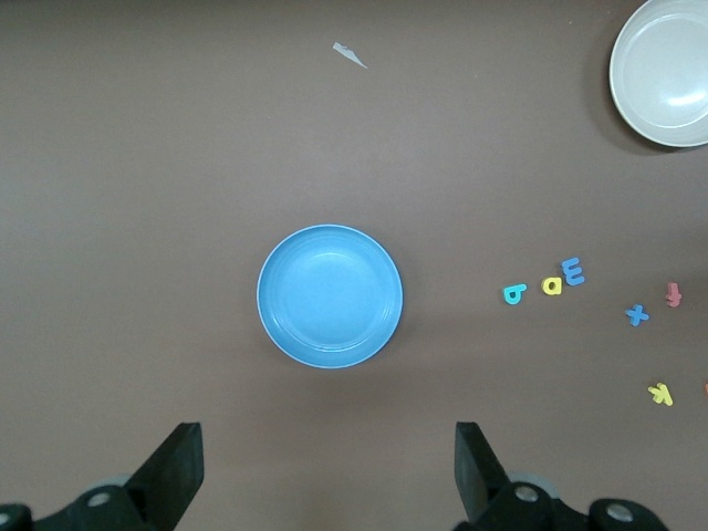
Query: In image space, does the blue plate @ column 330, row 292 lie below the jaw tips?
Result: no
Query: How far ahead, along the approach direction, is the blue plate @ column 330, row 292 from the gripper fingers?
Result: 43.4 cm
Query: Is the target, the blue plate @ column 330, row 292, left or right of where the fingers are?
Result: left
